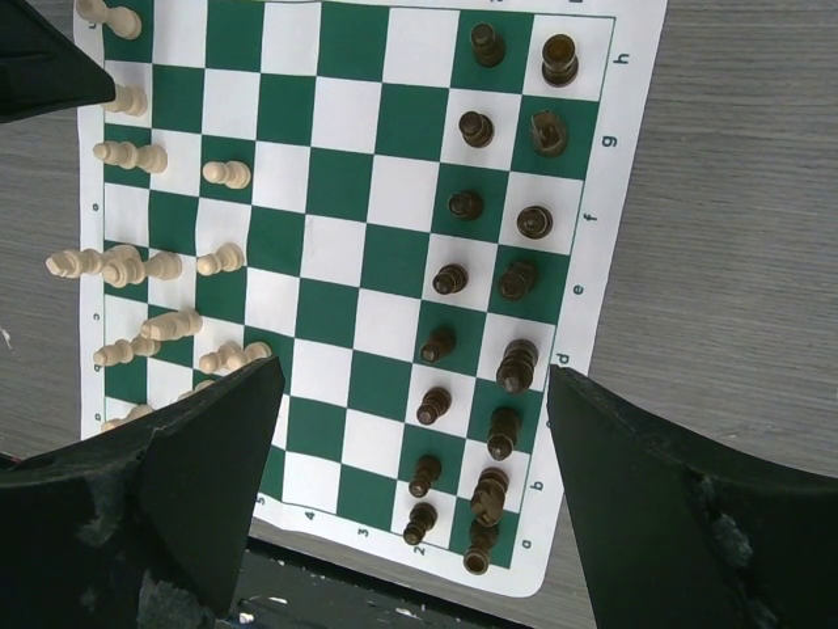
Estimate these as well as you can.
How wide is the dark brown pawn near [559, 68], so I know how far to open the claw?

1.5 cm.

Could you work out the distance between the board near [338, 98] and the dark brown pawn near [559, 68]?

11.9 cm.

